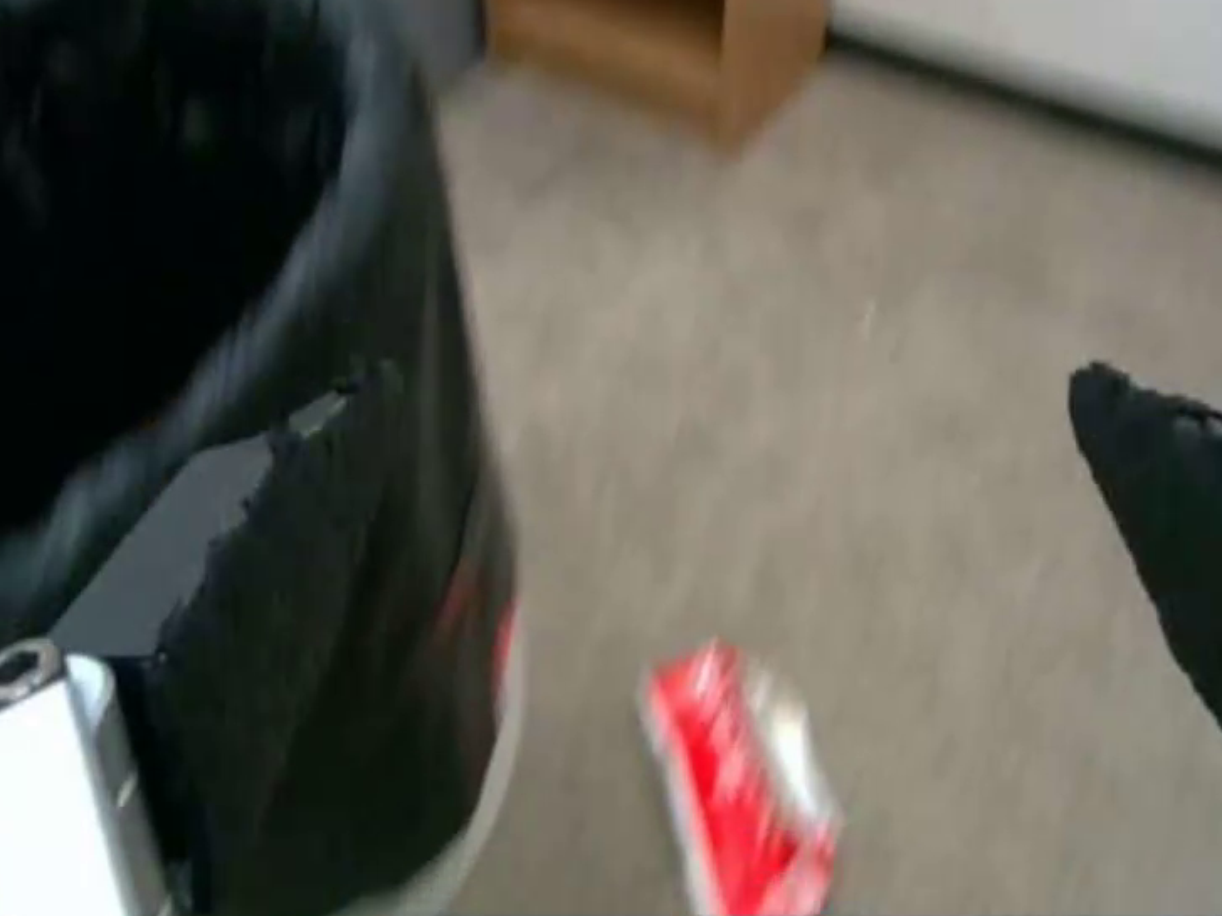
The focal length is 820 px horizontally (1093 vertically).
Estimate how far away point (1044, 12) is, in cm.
110.1
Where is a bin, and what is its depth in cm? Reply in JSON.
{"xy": [116, 207], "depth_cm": 33.2}
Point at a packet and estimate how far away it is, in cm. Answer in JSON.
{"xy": [740, 777], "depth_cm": 51.6}
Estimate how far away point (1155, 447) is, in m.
0.105
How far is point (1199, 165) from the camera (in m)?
1.086
